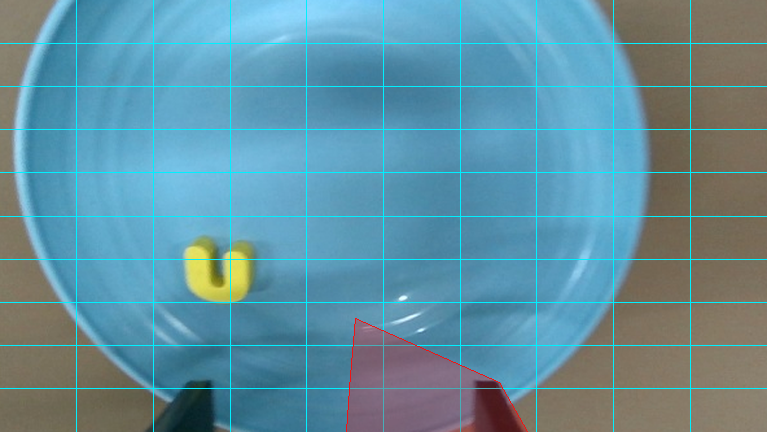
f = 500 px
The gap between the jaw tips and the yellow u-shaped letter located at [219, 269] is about 6.5cm.
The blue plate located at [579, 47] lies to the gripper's right.
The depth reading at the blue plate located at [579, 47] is 14.5cm.
